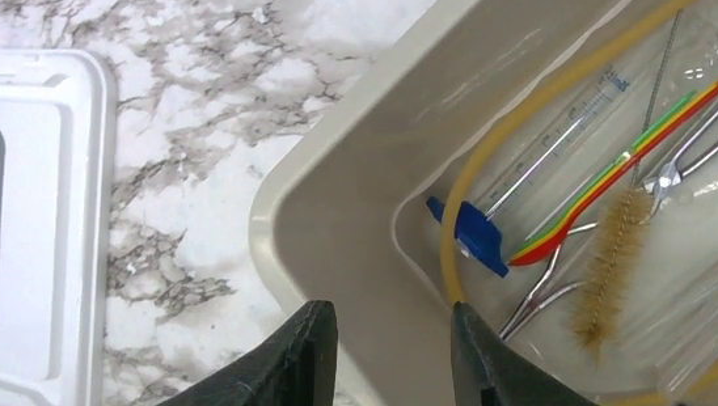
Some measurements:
Distance to the surface at (58, 364) exceeds distance to the surface at (676, 397) by how much?
=> ~17.2cm
How far off is the surface at (58, 364) from the surface at (476, 352)?
=> ~44.0cm
How far from the surface at (676, 397) is the surface at (9, 363)?
=> ~47.7cm
Out of the surface at (51, 139) and the surface at (553, 67), which is closer in?
=> the surface at (553, 67)
What is the range offset of the surface at (552, 198) behind the surface at (476, 352)?
=> ~20.8cm
Please determine how far apart the surface at (553, 67) and the surface at (51, 139) are.
=> ~36.4cm
In this picture, how far from the camera is the surface at (9, 363)?
=> ~46.2cm
